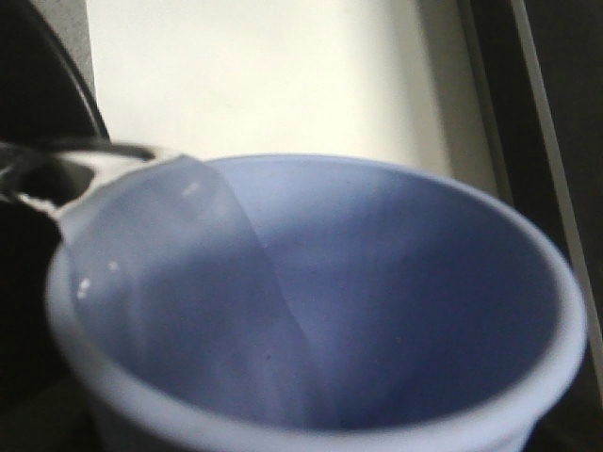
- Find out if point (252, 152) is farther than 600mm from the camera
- No.
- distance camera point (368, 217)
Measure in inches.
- 4.8in.
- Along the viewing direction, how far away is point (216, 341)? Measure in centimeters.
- 12.1cm.
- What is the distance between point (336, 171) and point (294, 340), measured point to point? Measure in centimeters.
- 5.0cm.
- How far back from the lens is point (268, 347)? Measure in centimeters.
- 12.9cm.
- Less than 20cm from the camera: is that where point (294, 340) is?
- Yes.
